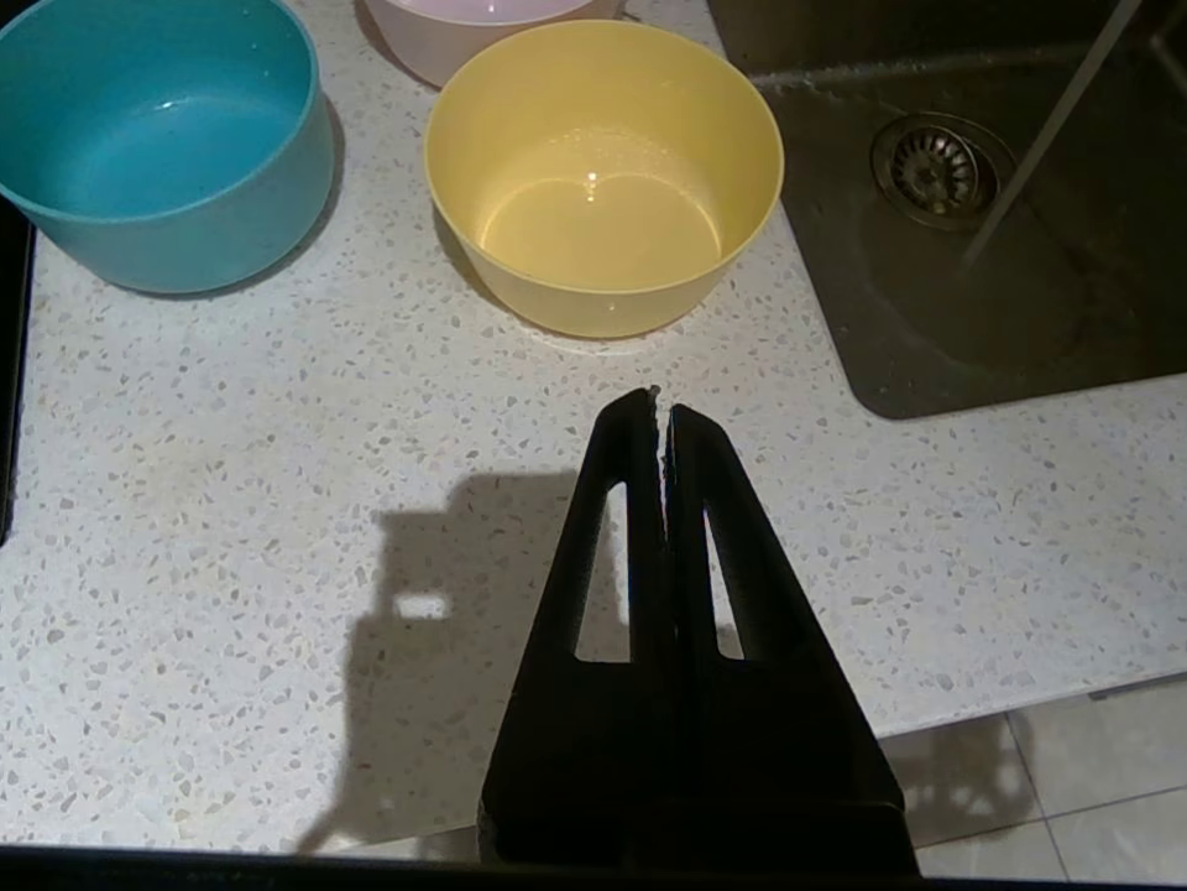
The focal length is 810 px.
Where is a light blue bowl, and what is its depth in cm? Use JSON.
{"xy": [146, 115], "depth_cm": 33.0}
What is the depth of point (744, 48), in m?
0.376
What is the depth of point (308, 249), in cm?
31.7
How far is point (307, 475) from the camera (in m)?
0.282
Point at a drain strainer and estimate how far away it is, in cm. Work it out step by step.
Pixel: (937, 159)
Endpoints: (878, 135), (993, 199)
Span in pixels = √((993 − 878)² + (199 − 135)²) = 132 px
Actual span ≈ 5.7 cm
Depth = focal length × actual span ÷ span in pixels = 810 × 5.7 ÷ 132 = 35.0 cm
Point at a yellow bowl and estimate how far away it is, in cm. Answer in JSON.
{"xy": [602, 140], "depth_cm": 33.4}
